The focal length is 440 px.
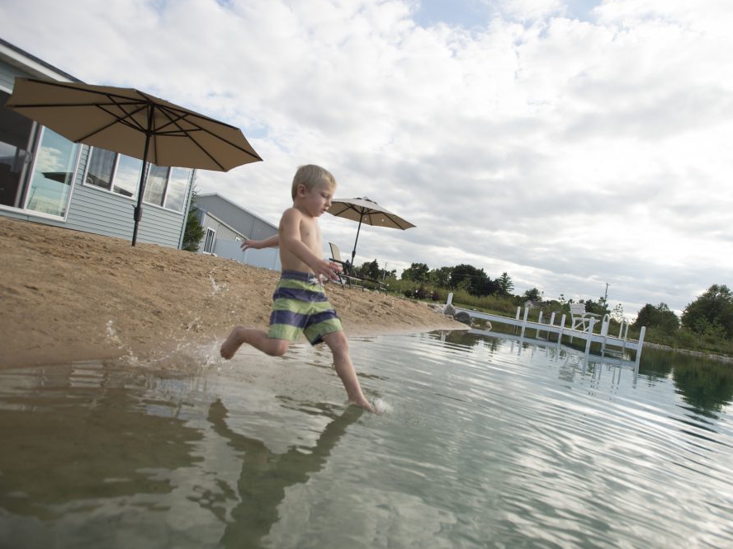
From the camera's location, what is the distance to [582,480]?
238 centimetres

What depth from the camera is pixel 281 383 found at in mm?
3436

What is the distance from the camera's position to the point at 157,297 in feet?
17.9

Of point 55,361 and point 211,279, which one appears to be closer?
point 55,361

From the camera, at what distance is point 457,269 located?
63.3 metres

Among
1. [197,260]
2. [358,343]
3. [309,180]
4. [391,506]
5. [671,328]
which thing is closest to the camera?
[391,506]

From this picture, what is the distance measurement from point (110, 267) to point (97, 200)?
649 centimetres

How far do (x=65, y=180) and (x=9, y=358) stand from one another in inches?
370

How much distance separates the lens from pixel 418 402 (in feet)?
11.5

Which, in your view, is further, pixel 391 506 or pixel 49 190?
pixel 49 190

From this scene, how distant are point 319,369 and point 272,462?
7.52 ft

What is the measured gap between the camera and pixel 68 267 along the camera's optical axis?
16.8 ft

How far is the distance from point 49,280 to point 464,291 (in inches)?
1364

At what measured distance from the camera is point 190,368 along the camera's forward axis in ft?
11.4

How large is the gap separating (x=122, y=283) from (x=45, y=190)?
6648 mm

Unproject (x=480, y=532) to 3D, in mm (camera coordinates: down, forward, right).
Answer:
(970, 1647, 432)

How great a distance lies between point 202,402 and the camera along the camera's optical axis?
263cm

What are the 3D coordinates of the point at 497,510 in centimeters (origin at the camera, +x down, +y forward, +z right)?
(100, 185, 56)

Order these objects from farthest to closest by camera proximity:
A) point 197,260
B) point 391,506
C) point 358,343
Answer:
point 197,260, point 358,343, point 391,506

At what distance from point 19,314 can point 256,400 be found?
2.06 meters

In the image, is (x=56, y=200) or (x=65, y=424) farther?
(x=56, y=200)

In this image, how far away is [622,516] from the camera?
2005mm

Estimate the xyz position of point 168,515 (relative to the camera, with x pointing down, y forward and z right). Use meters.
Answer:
(0.75, 1.41, -0.61)
